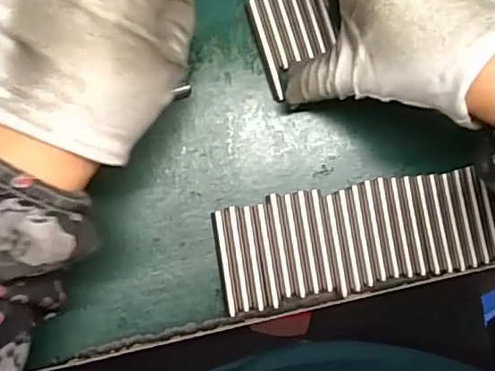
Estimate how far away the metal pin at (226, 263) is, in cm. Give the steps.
Edge pixels: (217, 210), (232, 317)
Actual span ~ 6.0 cm
Span in pixels = sqrt((232 - 217)**2 + (317 - 210)**2) = 108 px
Focal length ~ 540 px
Distance from the camera = focal length * actual span / span in pixels = 540 * 6.0 / 108 = 30.0 cm
